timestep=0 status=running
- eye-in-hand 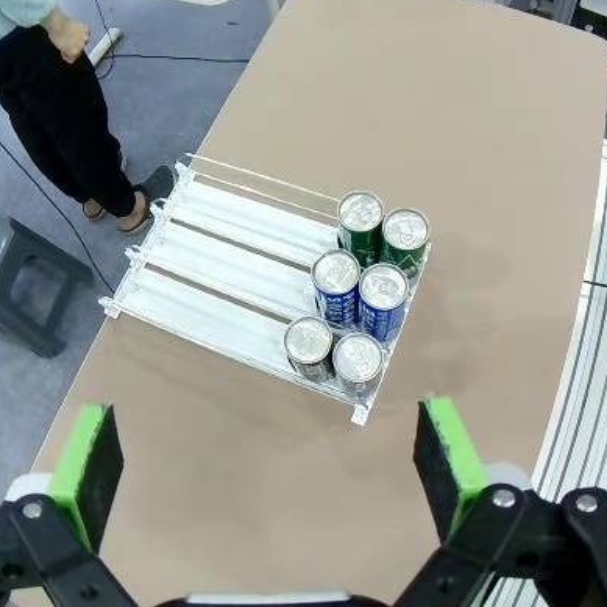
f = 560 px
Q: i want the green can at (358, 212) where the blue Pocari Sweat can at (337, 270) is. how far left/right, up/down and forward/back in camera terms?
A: 2.6cm left; 6.2cm down; 2.8cm back.
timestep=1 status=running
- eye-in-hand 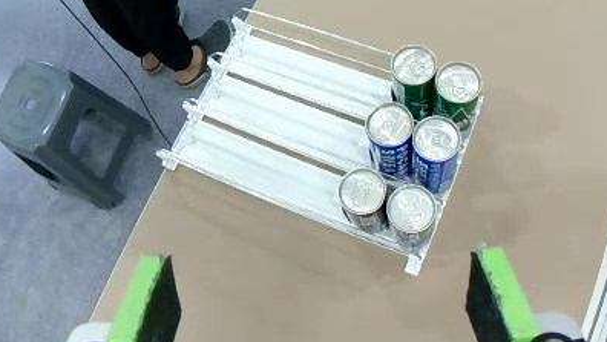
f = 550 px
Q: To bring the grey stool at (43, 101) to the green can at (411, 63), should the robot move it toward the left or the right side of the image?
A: Right.
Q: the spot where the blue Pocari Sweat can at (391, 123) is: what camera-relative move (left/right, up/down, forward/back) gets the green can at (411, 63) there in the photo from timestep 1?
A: 2.6cm left; 6.5cm down; 2.9cm back.
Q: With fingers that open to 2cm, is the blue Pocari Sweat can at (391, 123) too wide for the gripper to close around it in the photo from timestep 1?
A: Yes.
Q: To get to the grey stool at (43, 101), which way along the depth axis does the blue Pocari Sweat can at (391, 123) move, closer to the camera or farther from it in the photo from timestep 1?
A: Farther.
